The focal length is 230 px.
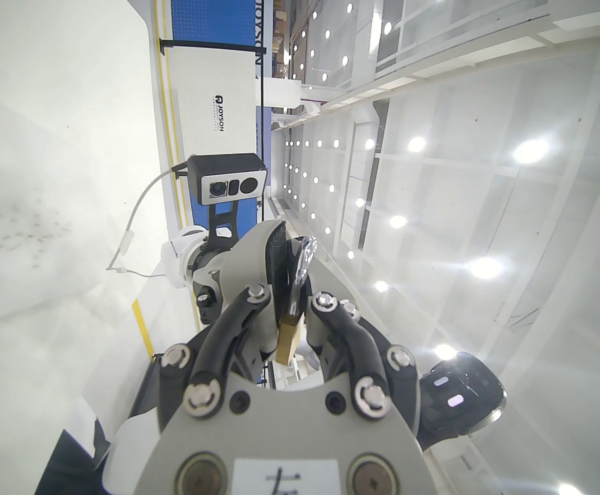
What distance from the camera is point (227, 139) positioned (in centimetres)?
296.9

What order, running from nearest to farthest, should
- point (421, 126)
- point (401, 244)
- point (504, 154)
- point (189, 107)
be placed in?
1. point (189, 107)
2. point (504, 154)
3. point (421, 126)
4. point (401, 244)

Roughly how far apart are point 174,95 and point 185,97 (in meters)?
0.141

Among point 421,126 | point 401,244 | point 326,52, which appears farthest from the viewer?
point 326,52

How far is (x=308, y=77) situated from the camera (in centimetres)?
632.2

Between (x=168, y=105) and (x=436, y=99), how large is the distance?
4493 mm

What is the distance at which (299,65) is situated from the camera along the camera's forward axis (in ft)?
20.894

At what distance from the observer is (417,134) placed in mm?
4340

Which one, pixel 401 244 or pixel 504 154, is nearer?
pixel 504 154

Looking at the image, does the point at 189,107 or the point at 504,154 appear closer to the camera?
the point at 189,107

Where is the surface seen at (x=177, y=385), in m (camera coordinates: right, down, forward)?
(-0.034, 0.041, 0.065)

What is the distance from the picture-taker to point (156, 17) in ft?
7.228

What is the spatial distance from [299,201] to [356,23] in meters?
4.809

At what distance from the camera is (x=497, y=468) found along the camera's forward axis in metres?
3.596

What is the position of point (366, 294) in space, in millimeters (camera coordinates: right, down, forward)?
(2073, 1287, 6175)

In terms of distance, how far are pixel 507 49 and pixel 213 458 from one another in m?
5.056

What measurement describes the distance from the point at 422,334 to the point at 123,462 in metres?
5.760

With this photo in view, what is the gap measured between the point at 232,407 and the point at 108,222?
0.446 metres

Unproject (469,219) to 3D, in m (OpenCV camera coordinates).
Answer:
(3.082, -0.499, 3.763)

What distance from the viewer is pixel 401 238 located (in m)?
4.995

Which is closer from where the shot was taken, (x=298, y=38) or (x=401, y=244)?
(x=401, y=244)

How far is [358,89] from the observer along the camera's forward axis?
4.753 m

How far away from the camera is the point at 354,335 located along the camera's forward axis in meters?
0.078
